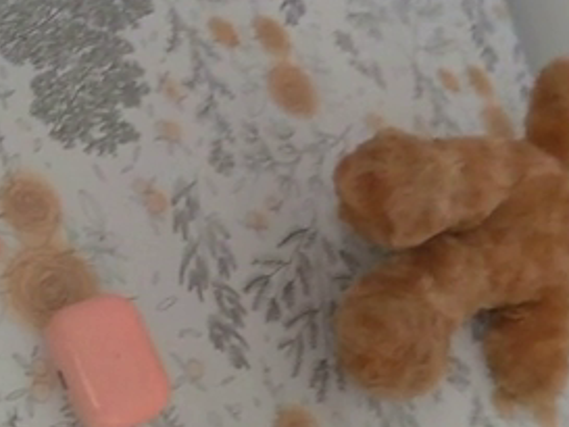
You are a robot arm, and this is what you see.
The spot at x=536, y=315 to the spot at x=530, y=338, how far? Use millimetres. A rough figure will do. Digits only. 15
How far from the camera would you say the spot at x=388, y=196 is? Use millimetres. A rough figure will do. Digits only. 396
what is distance of the spot at x=536, y=315 to the camera
Use millimetres. A rough figure will do. Digits only. 507
The spot at x=244, y=190 is how far from the spot at x=457, y=1? Use millimetres. A rough figure will do. Digits only. 329
depth of the spot at x=530, y=338
Use millimetres. A rough figure will do. Digits only. 502
Work out how far the spot at x=99, y=323 is from the spot at x=40, y=30. Use millimetres. A rough figure will do. Digits only. 172
From the camera's point of view, is the spot at x=99, y=323 or the spot at x=40, y=30 farther away? spot at x=40, y=30
Range to the spot at x=244, y=190? Use millimetres. A rough figure will do. Digits only. 467
